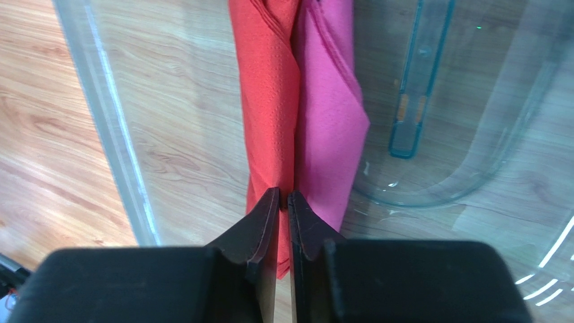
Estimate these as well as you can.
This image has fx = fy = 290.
Input: pixel <118, 176> further from lens than the folded pink paper napkin at <330, 101>
A: Yes
B: No
Output: A: Yes
Input: pixel <555, 96> further from lens than pixel <17, 127>
A: No
B: Yes
Output: A: No
Input: pixel <415, 44> further from lens than pixel <366, 202>
A: Yes
B: No
Output: B: No
Input: Roughly how far is the folded pink paper napkin at <330, 101> from pixel <415, 44> in the actual scene?
A: 326 mm
B: 175 mm
C: 94 mm
D: 50 mm
Output: D: 50 mm
Input: Depth reading at pixel <241, 89>?
A: 137 mm
B: 222 mm
C: 85 mm
D: 52 mm
Output: A: 137 mm
Input: Estimate the real-world distance between pixel <366, 202> and pixel <341, 86>.
A: 56 mm
B: 36 mm
C: 23 mm
D: 88 mm
Output: D: 88 mm
Input: From the camera, how far is pixel <341, 86>?
A: 123 mm
B: 28 mm
C: 257 mm
D: 58 mm
Output: A: 123 mm
